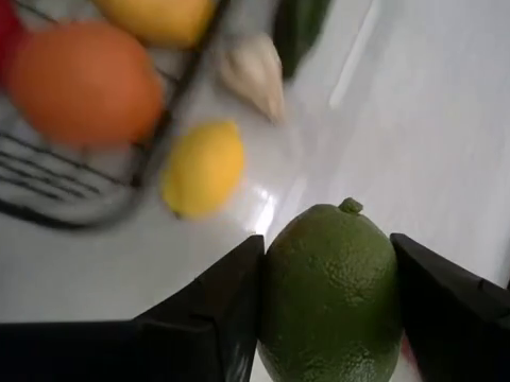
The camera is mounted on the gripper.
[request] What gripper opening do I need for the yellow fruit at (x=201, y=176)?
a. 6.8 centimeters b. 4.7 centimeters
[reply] b. 4.7 centimeters
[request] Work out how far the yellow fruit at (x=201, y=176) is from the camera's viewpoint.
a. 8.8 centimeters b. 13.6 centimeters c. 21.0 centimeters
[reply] c. 21.0 centimeters
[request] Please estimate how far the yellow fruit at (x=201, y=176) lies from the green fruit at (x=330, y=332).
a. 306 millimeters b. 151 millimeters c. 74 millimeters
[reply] b. 151 millimeters
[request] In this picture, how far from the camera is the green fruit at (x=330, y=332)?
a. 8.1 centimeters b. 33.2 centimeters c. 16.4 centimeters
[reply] a. 8.1 centimeters
